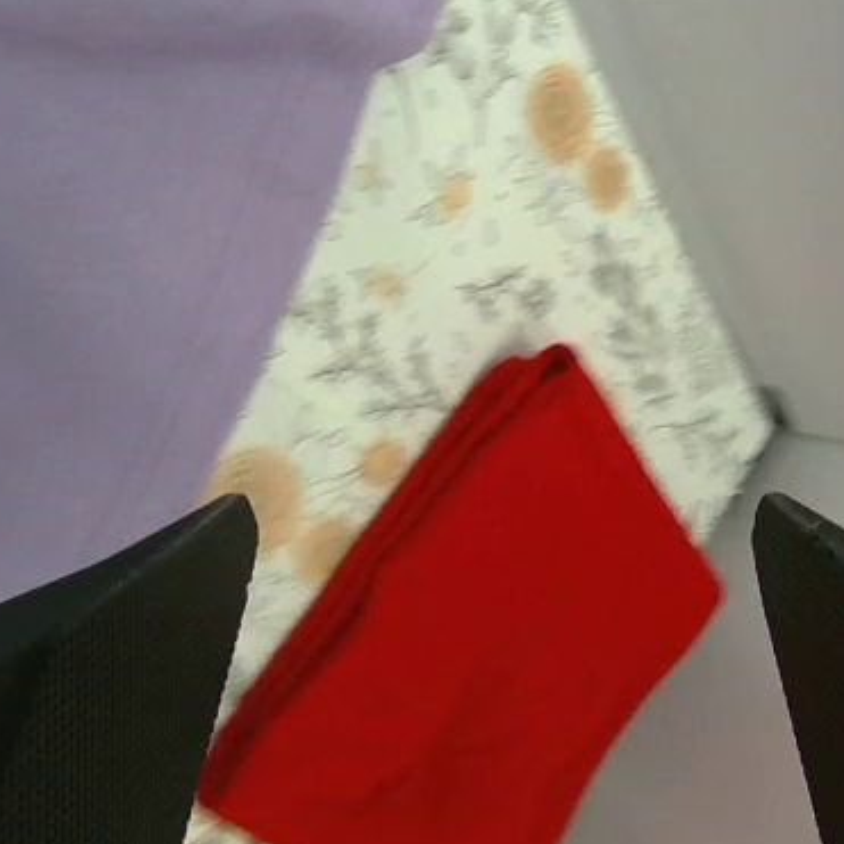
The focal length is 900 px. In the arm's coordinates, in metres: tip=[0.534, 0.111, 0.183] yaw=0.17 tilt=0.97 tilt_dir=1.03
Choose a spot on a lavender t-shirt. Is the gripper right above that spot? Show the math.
Lavender t-shirt: pixel (83, 62)
Spot straight below the gripper: (122, 381)
Error right in the image ≈ -0.005 m
Error up in the image ≈ 0.091 m
Image right, in the arm's axes = (cos(yaw), sin(yaw)) = (cos(0.17), sin(0.17)) = (0.986, 0.169)
Image up, in the arm's axes = (-sin(yaw), cos(yaw)) = (-0.169, 0.986)
Move = error right × image right + error up × image up = -0.005 × (0.986, 0.169) + 0.091 × (-0.169, 0.986) = (-0.020, 0.089) m
New position = tip + move = (0.534, 0.111) + (-0.020, 0.089) = (0.514, 0.200) m
Length of the move = √((-0.020)² + 0.089²) = 0.091 m
Lined up (within 0.02 m)? 0.091 ≥ 0.02, so no
